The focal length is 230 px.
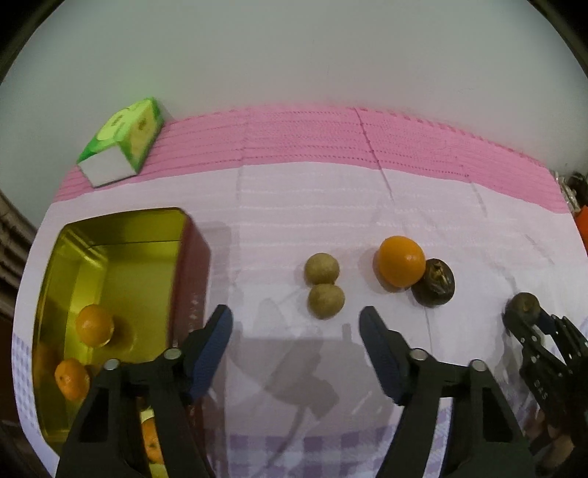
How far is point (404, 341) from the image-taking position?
7.7 centimetres

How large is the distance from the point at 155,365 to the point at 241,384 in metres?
0.086

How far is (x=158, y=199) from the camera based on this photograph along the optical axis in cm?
21.2

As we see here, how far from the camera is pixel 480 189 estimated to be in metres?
0.226

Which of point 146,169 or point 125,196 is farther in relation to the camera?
point 146,169

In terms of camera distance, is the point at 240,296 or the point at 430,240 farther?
the point at 430,240

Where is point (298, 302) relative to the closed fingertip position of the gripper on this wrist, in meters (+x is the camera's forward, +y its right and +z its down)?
(0.031, 0.003, 0.005)

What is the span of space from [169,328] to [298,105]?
328mm

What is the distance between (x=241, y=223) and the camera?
194mm

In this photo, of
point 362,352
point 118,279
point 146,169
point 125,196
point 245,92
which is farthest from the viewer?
point 245,92

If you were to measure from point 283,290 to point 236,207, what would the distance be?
9.1cm

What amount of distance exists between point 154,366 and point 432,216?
0.249 metres

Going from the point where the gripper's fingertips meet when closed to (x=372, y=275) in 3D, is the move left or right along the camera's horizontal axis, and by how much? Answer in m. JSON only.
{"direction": "right", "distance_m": 0.062}

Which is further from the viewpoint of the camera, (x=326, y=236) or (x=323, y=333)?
(x=326, y=236)

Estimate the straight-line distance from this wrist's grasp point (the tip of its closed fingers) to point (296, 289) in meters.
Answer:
0.036

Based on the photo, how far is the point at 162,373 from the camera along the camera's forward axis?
6.1cm

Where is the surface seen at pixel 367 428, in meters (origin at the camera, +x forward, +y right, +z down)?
(0.114, 0.050, 0.125)

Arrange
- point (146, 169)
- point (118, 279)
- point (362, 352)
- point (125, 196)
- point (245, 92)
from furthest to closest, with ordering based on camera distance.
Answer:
point (245, 92)
point (146, 169)
point (125, 196)
point (118, 279)
point (362, 352)

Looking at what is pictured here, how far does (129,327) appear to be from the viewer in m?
0.145

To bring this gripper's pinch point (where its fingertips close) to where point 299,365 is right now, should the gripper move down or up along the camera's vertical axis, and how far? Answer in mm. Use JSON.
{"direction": "down", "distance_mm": 45}

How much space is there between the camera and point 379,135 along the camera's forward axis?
0.864 feet

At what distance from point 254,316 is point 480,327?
0.199m

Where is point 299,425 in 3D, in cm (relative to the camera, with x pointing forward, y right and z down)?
(11.8, 0.3, 11.9)

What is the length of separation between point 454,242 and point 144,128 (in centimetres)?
41.3

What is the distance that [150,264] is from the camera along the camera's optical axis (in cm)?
17.2

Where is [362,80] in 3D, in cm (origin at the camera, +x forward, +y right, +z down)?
(25.5, 9.9, -24.7)

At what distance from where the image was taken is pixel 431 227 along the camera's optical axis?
19.4 centimetres
